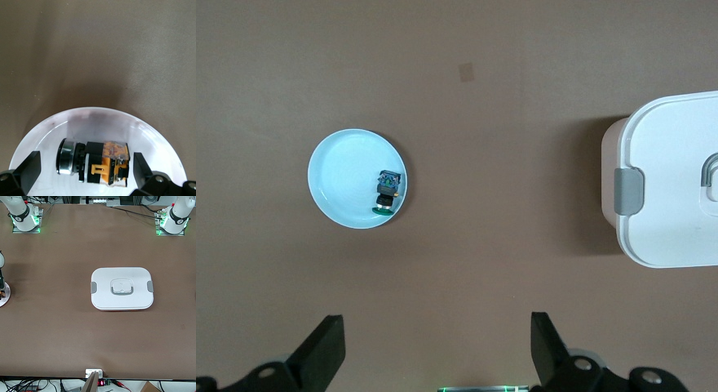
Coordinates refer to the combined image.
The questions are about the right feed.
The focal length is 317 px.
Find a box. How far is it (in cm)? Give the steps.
Location: (677, 163)
Opposite edges: (659, 98), (659, 268)
Size in pixels = 268 - 98 = 170 px
True size ~ 22.9 cm
Depth = focal length * true size / size in pixels = 317 * 22.9 / 170 = 42.7 cm
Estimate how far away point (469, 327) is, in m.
0.645
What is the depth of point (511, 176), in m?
0.578
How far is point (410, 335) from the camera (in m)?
0.656
